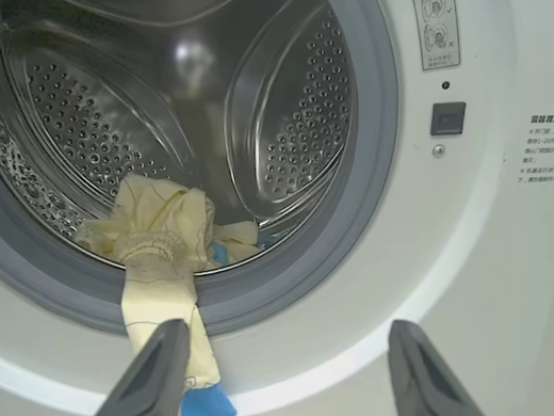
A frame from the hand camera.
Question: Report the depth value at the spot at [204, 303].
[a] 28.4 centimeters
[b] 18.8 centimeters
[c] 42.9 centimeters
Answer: [c] 42.9 centimeters

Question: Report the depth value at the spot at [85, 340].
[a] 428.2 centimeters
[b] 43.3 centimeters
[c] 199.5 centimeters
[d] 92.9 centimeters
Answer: [b] 43.3 centimeters

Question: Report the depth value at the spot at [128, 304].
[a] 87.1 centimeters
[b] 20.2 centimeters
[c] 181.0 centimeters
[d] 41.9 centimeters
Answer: [d] 41.9 centimeters

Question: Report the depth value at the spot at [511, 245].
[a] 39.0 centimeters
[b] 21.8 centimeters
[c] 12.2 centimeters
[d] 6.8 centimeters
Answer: [a] 39.0 centimeters

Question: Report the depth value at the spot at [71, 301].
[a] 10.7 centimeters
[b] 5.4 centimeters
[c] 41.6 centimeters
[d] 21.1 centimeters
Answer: [c] 41.6 centimeters

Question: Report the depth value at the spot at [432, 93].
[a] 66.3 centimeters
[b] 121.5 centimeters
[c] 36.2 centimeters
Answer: [c] 36.2 centimeters

